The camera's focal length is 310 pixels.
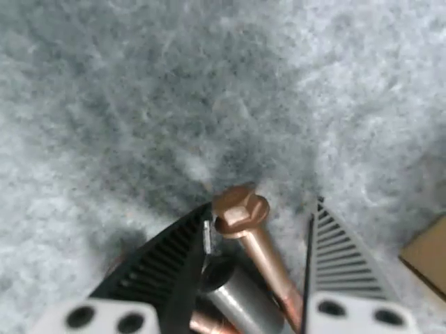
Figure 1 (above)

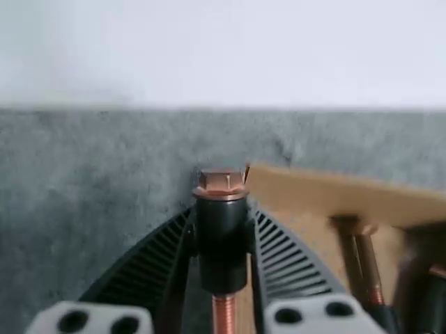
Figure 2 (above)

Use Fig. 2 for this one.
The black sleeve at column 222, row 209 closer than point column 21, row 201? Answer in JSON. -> {"result": true}
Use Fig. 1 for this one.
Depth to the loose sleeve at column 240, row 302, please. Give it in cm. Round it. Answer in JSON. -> {"result_cm": 11}
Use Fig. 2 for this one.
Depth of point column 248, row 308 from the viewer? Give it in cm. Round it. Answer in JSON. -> {"result_cm": 20}
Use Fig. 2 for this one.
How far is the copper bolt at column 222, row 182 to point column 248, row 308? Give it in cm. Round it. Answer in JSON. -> {"result_cm": 12}
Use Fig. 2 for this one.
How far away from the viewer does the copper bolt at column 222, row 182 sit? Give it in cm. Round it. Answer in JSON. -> {"result_cm": 12}
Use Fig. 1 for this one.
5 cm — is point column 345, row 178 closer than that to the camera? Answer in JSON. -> {"result": false}
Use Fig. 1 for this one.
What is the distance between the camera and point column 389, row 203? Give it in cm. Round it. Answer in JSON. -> {"result_cm": 13}
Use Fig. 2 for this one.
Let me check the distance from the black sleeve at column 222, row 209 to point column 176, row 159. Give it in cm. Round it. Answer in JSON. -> {"result_cm": 15}
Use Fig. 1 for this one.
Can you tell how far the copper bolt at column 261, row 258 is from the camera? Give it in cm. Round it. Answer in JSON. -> {"result_cm": 11}
